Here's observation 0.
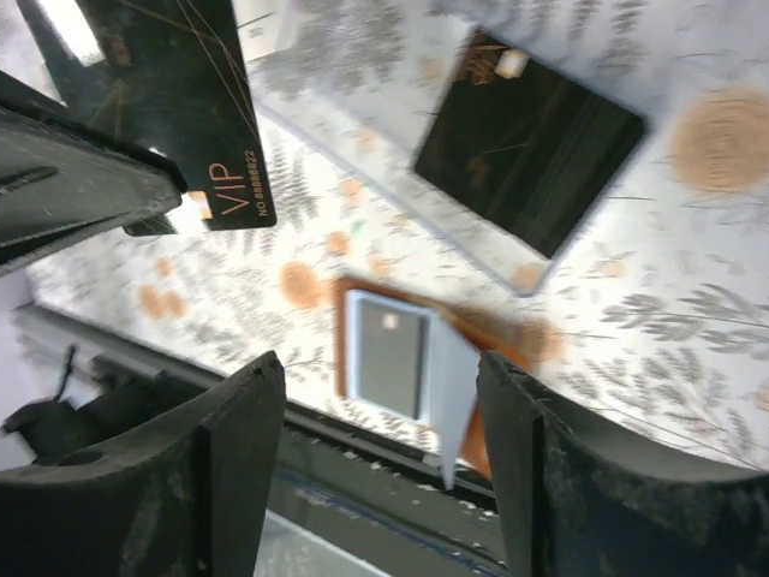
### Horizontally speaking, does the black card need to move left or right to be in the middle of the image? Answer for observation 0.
left

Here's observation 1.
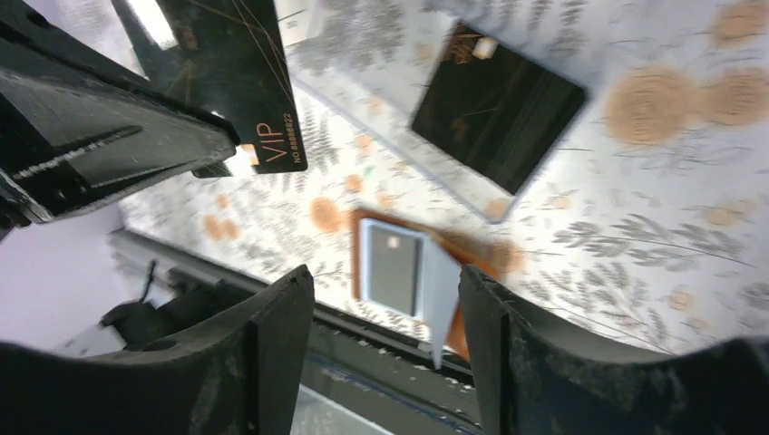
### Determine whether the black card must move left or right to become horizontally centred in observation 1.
left

